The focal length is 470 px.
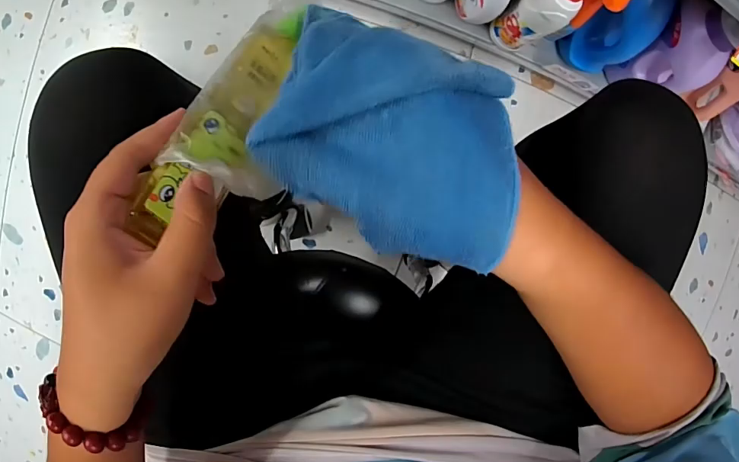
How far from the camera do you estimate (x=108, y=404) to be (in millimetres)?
196

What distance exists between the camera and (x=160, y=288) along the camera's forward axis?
0.650ft

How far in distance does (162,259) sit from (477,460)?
287 mm

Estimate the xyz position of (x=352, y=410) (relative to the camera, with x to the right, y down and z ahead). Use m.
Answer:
(-0.010, 0.141, 0.349)

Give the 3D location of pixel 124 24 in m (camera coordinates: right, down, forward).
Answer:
(-0.425, -0.368, 0.692)

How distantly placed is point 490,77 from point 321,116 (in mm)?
82

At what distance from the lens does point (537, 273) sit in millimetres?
219

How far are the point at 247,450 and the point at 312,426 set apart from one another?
5.5cm

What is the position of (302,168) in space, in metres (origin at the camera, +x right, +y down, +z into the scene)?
(-0.029, -0.027, 0.203)

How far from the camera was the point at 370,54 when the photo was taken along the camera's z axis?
18.7 centimetres

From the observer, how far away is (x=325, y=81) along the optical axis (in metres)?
0.188

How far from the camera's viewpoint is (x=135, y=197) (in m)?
0.222

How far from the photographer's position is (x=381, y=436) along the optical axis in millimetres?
339

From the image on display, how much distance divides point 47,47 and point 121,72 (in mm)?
611

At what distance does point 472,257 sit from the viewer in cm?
20.7

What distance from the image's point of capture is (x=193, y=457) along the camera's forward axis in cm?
33.8

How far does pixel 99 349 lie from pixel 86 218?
65 millimetres
